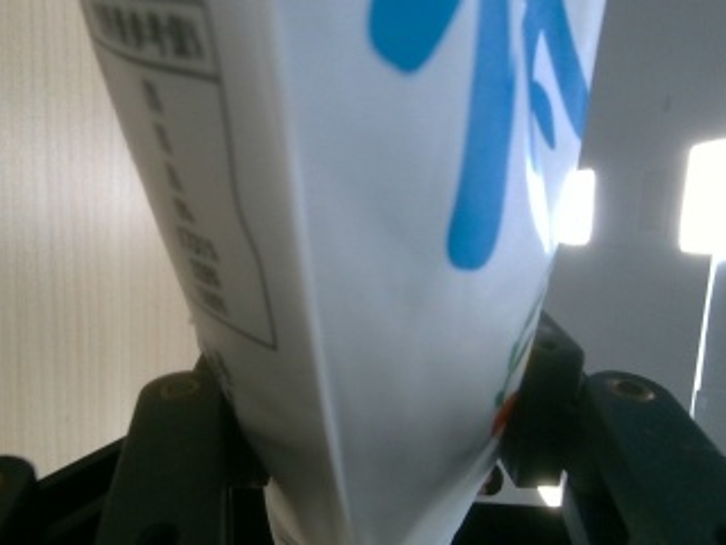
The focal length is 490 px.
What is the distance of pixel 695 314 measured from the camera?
1964mm

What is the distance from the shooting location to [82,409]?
0.703 feet

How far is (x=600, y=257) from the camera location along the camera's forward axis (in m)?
1.950

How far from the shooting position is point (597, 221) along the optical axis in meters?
1.946

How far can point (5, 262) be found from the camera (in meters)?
0.166

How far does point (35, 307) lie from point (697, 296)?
2.268 m

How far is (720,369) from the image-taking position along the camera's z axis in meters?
1.954

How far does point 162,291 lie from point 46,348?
0.115 metres

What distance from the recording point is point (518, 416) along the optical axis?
76mm

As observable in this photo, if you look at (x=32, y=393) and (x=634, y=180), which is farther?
(x=634, y=180)

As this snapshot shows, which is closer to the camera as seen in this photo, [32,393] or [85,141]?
[32,393]

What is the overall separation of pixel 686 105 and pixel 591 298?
81.3 cm

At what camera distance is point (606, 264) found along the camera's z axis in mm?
1952

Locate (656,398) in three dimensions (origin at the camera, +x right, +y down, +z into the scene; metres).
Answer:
(0.041, 0.018, 0.071)

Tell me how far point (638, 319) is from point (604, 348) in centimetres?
17.0

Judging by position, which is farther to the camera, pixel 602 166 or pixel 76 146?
pixel 602 166

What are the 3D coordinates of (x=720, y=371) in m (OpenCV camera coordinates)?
(1.347, 0.373, 1.954)
